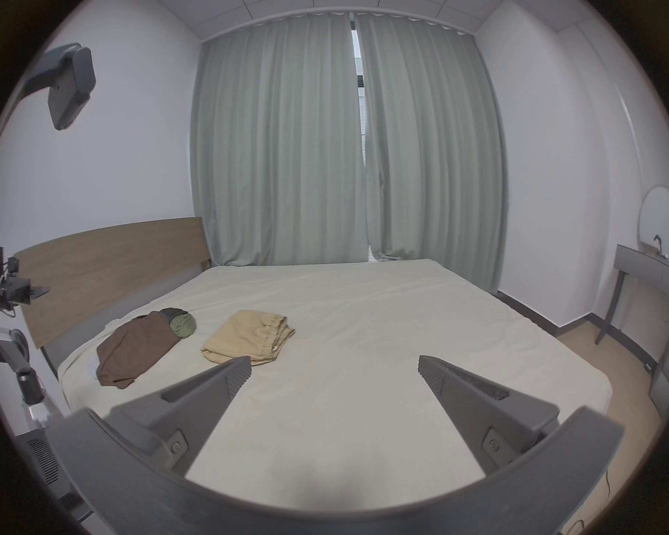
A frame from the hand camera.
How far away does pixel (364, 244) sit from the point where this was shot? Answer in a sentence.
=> From the viewpoint of this photo, pixel (364, 244) is 145.2cm away.
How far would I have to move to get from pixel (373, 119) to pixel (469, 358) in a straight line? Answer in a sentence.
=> The real-world distance between pixel (373, 119) and pixel (469, 358) is approximately 156.6cm.
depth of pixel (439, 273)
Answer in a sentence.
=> Pixel (439, 273) sits 109.0cm from the camera.
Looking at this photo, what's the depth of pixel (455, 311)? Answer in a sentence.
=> The depth of pixel (455, 311) is 64.4cm.
